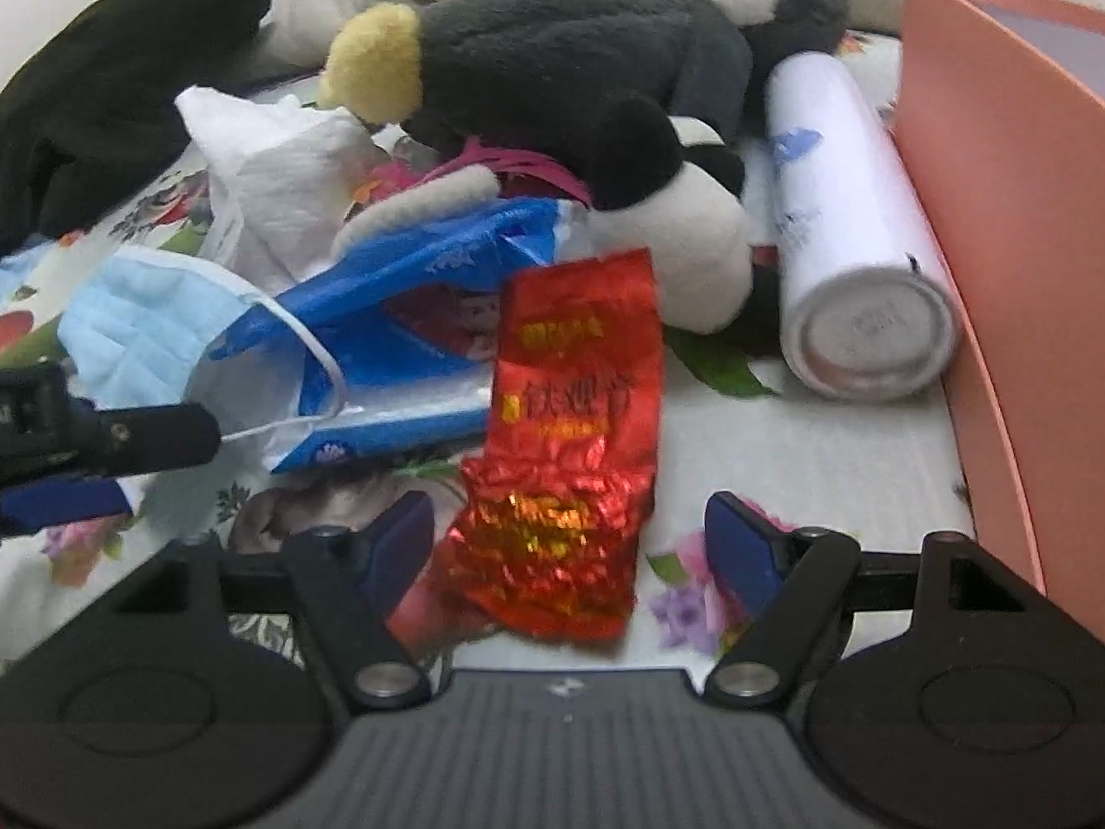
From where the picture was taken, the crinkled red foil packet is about 15 centimeters away.
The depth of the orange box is 11 centimeters.
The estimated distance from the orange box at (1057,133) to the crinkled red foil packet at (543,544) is 17 centimeters.
